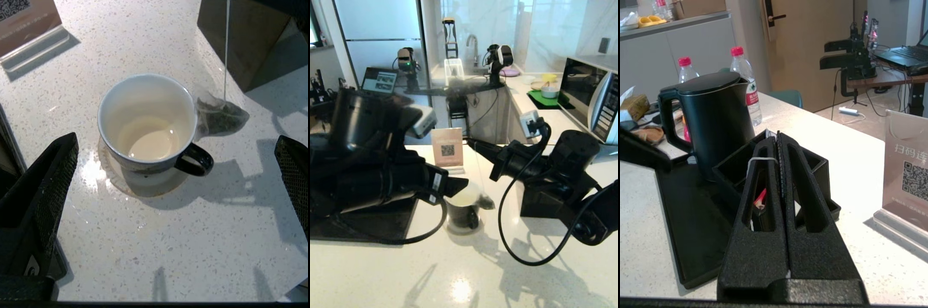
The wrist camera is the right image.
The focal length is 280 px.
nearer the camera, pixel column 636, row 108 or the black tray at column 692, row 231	The black tray at column 692, row 231.
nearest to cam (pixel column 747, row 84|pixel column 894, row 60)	Pixel column 747, row 84.
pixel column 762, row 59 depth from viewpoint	237.9 cm.
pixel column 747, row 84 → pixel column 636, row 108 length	62.8 cm.
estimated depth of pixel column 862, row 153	55.9 cm.
